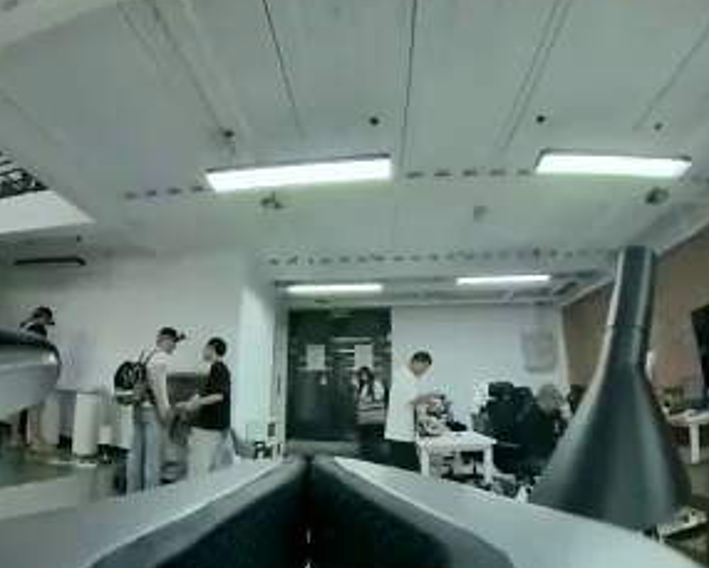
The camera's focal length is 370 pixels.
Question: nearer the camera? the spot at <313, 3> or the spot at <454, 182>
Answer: spot at <313, 3>

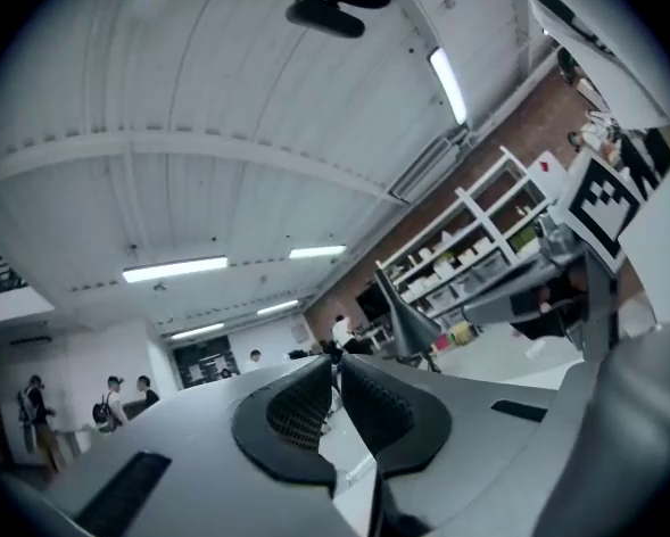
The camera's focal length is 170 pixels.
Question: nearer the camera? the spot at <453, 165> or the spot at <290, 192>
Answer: spot at <290, 192>

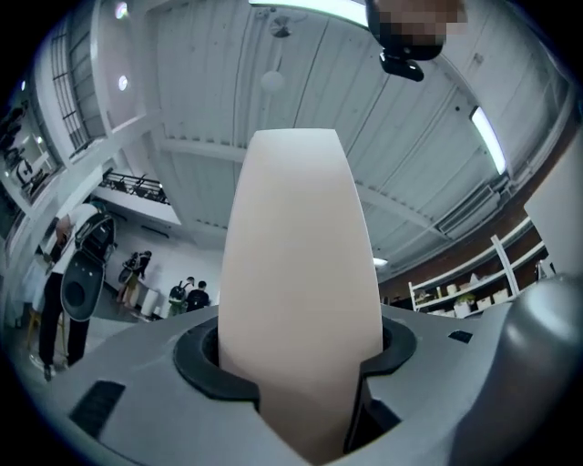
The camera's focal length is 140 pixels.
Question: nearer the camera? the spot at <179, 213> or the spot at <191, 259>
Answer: spot at <179, 213>

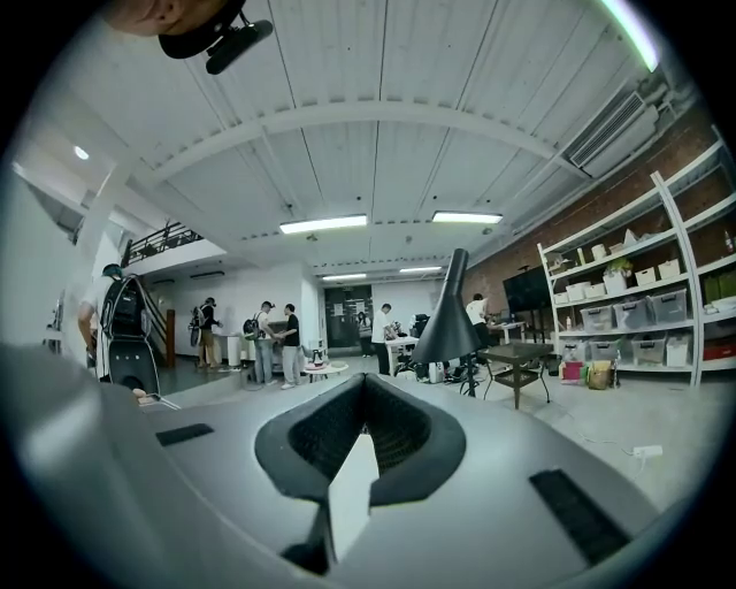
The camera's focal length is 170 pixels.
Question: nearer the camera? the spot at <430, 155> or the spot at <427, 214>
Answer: spot at <430, 155>

